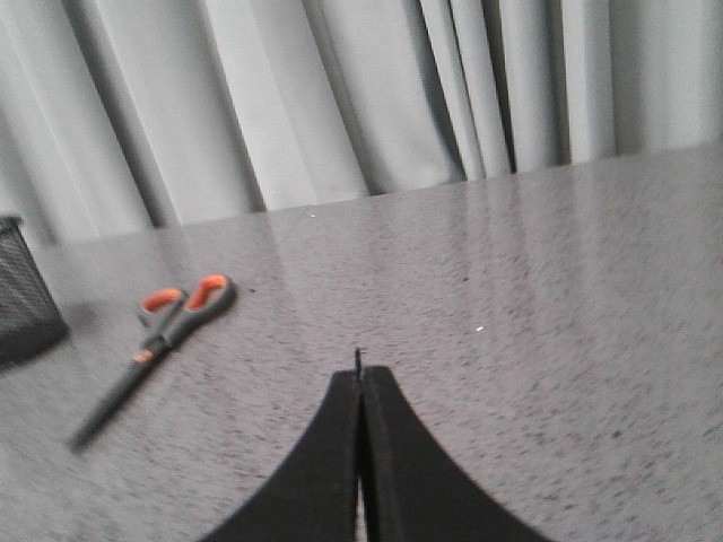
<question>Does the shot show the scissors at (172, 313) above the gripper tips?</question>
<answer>yes</answer>
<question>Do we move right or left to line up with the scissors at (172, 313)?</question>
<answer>left</answer>
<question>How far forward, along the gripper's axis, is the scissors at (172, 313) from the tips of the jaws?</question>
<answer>approximately 11.0 inches</answer>
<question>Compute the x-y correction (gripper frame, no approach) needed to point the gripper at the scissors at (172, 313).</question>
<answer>left 5.6 inches, then down 4.5 inches</answer>
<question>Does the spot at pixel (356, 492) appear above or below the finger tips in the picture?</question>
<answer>below</answer>
